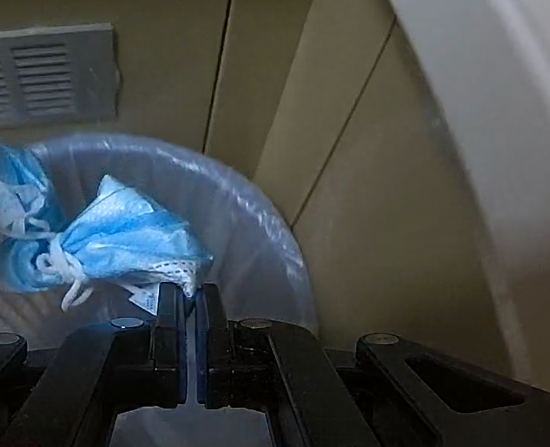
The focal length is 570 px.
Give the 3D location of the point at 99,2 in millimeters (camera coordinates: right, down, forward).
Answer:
(-84, -107, 256)

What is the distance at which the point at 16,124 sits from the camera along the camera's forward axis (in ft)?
1.058

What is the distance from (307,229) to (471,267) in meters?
0.165

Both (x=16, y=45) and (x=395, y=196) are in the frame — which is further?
(x=16, y=45)

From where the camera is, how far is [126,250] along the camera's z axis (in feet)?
0.490

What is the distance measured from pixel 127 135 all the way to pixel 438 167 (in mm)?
221

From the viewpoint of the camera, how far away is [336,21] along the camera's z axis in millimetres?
266

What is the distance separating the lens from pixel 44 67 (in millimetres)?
285

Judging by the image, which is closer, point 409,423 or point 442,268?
point 409,423

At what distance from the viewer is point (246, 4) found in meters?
0.281

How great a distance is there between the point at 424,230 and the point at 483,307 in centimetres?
4.3

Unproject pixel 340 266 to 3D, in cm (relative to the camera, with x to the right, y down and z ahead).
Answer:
(3.4, 2.2, 29.5)

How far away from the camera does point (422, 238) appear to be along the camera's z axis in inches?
8.33

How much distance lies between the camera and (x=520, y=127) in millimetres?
117

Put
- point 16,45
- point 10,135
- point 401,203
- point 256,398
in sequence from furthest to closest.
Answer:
point 10,135, point 16,45, point 401,203, point 256,398

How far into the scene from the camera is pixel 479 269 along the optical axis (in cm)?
17.7

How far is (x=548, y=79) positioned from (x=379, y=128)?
12.9 centimetres

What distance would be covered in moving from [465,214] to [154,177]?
23.2 centimetres

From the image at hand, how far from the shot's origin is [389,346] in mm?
93

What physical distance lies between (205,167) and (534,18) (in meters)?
0.261

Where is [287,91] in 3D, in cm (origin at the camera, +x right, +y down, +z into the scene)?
(0.9, -8.0, 34.5)

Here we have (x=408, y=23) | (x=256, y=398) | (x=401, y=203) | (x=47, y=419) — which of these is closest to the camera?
(x=47, y=419)

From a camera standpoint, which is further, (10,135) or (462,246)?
(10,135)
